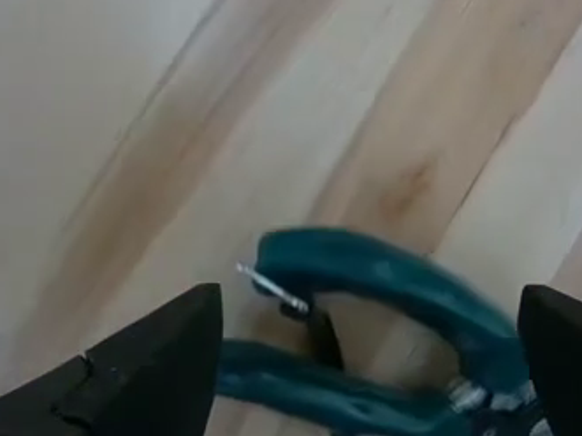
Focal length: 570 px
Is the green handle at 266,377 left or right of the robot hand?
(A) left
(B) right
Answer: A
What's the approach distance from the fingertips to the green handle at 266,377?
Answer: 1.7 centimetres
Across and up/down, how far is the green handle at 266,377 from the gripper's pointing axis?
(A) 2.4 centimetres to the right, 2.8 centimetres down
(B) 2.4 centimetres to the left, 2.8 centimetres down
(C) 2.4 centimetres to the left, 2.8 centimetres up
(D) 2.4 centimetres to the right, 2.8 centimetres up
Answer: B
